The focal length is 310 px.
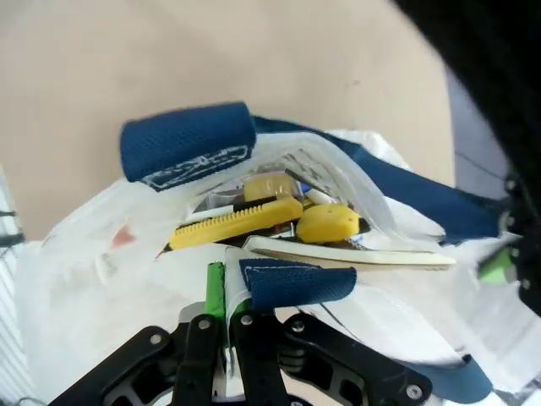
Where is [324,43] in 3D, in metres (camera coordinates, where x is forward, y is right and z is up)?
(0.335, 0.065, 0.203)

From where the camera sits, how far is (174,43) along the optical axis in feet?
0.93

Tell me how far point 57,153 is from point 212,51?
0.661 ft

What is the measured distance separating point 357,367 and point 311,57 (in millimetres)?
345

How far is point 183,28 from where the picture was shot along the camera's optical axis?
11.02 inches

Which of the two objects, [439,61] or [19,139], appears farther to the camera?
[439,61]

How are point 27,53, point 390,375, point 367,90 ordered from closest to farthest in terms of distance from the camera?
point 390,375
point 27,53
point 367,90

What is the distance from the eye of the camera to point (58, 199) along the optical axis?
0.28m

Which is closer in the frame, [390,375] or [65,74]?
[390,375]

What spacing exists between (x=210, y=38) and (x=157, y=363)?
31.8 cm

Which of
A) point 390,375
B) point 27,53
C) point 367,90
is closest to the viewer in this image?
point 390,375

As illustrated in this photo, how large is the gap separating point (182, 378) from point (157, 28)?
32.1 cm

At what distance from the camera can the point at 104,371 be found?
76 mm

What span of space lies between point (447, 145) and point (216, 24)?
0.37 m

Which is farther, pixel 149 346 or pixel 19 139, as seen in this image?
pixel 19 139

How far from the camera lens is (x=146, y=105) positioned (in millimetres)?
289

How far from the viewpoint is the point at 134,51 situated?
0.871 ft

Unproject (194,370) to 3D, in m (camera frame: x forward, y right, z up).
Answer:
(0.078, -0.022, -0.047)

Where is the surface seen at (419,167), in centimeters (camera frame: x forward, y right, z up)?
(40.9, 21.8, 6.1)

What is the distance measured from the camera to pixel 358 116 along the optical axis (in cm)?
36.9

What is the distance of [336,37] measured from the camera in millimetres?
336

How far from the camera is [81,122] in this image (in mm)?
266

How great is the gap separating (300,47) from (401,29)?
16.3cm
